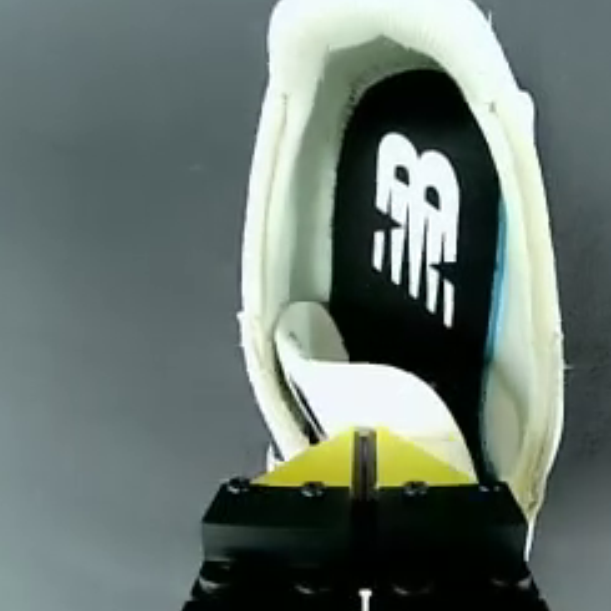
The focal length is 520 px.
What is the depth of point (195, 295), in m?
0.22
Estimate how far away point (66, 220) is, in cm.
22.9
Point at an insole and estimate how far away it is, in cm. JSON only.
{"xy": [415, 235], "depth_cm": 16.6}
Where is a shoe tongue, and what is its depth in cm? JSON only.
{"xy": [392, 402], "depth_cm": 12.0}
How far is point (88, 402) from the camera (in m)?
0.23
